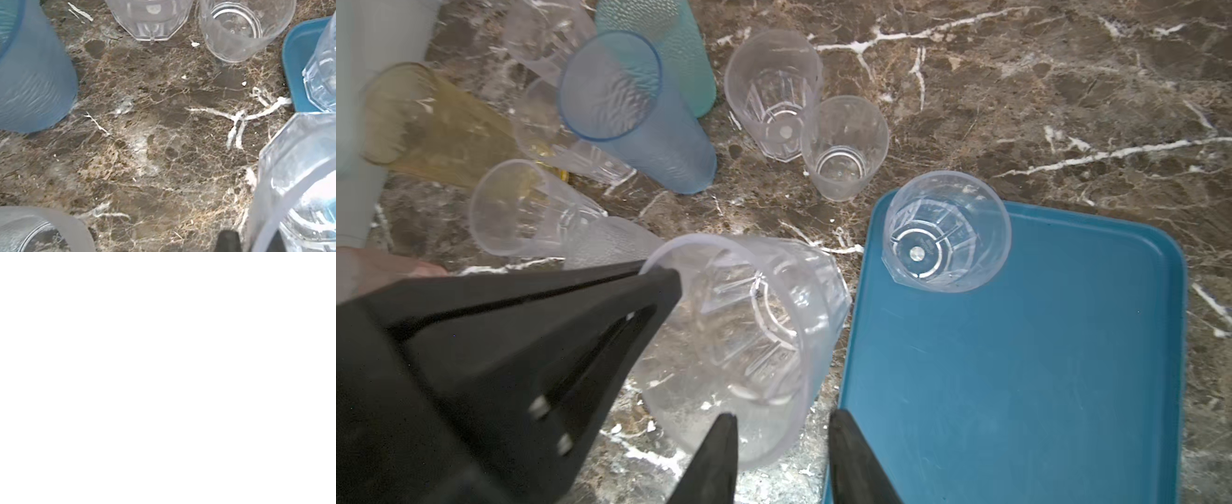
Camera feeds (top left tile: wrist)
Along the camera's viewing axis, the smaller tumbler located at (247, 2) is 31.0 cm out.
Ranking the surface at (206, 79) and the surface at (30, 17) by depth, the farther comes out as the surface at (206, 79).
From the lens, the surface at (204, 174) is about 29.4 cm away.
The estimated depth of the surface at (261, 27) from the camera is 30.7 cm.
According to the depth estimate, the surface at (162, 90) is 30.4 cm from the camera.
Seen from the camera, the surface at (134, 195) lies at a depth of 29.3 cm.
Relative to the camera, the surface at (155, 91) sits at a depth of 30.4 cm.
